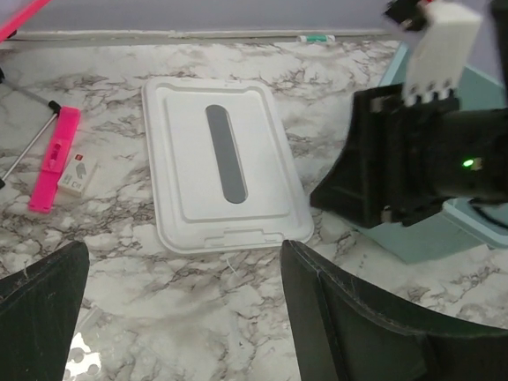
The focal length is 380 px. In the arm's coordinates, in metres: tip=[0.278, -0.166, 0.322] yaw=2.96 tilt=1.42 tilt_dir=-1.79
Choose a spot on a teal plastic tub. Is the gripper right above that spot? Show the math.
Teal plastic tub: pixel (454, 231)
Going straight down, the gripper lands at: (131, 363)
Offset right in the picture ≈ 0.348 m
Offset up in the picture ≈ 0.131 m
Picture right, in the arm's axes = (cos(yaw), sin(yaw)) = (cos(2.96), sin(2.96)) = (-0.984, 0.181)
Picture up, in the arm's axes = (-sin(yaw), cos(yaw)) = (-0.181, -0.984)
Move = offset right × picture right + offset up × picture up = 0.348 × (-0.984, 0.181) + 0.131 × (-0.181, -0.984) = (-0.366, -0.066) m
New position = tip + move = (0.278, -0.166) + (-0.366, -0.066) = (-0.088, -0.232) m
Distance to move = √((-0.366)² + (-0.066)²) = 0.372 m
Lined up (within 0.02 m)? 0.372 ≥ 0.02, so no
